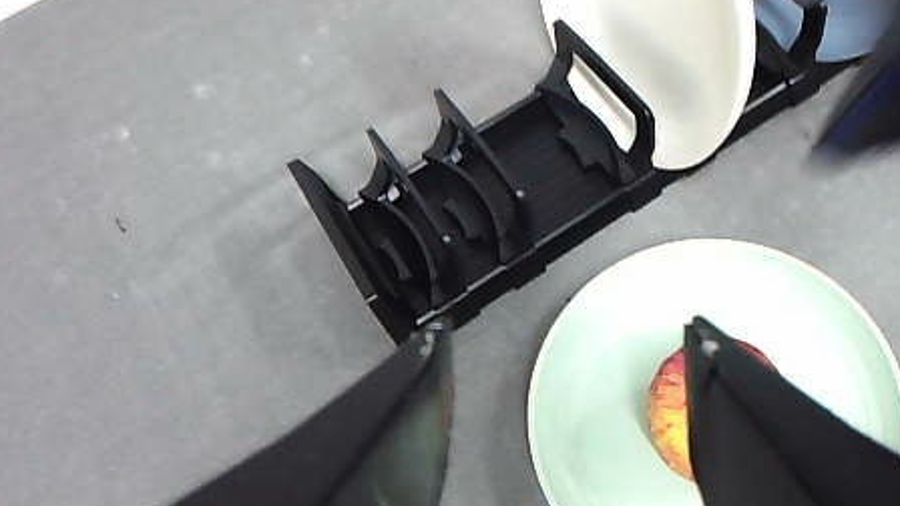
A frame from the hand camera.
Prompt: A puck slides from the plate seen at x=816, y=346 horizontally toward the left border of the image. Will it go over the image's central vertical line?
Response: Yes

Prompt: Swiping the apple away from the gripper: right or left, from the camera's view?
Response: Right

Prompt: Which border of the frame, right or left, lies nearest the apple?
Response: Right

